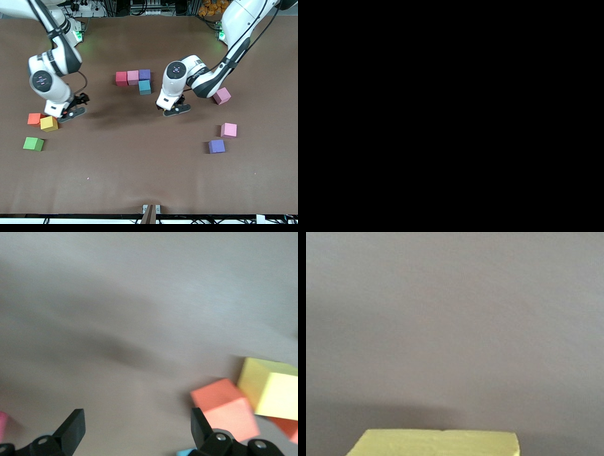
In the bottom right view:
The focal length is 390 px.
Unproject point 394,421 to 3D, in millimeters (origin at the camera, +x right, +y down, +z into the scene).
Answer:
(-34, 44, 219)

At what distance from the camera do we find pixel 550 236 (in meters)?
0.212

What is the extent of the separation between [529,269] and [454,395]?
3.15 inches

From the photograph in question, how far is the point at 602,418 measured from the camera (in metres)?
0.218

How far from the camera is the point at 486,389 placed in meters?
0.218

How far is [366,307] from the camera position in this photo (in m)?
0.215

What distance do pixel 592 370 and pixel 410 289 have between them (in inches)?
4.34

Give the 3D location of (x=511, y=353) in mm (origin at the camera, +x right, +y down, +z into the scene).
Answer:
(32, 6, 216)

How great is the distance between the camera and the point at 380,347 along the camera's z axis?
217 mm

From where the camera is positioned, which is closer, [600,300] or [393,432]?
[393,432]

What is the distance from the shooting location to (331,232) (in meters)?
0.213

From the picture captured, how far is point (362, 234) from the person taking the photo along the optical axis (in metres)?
0.213

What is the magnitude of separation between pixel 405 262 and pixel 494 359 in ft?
0.235

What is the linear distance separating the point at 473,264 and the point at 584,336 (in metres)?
0.072

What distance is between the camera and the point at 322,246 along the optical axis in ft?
0.700

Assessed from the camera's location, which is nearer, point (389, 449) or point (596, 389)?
point (389, 449)

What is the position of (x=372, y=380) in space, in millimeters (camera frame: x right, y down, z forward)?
(-46, 21, 218)

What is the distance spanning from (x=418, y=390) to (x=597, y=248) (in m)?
0.125

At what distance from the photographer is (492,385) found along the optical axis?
21.7 cm

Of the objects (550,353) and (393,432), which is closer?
(393,432)

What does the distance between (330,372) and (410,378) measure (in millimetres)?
44
